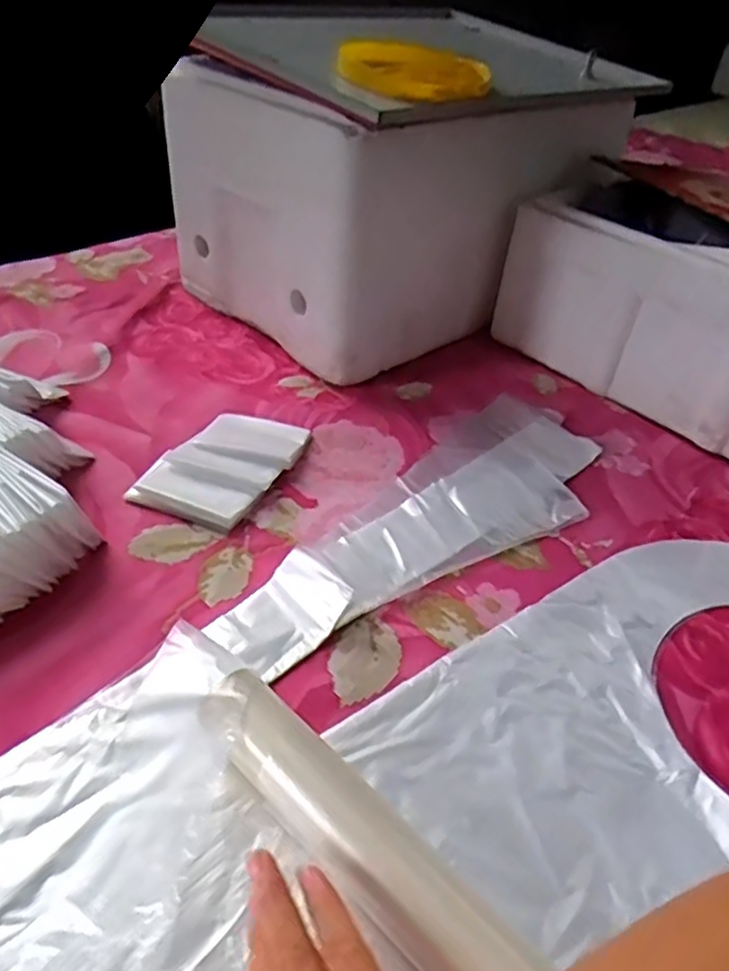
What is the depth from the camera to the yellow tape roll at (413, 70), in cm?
57.0
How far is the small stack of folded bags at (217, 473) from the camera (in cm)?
55.9
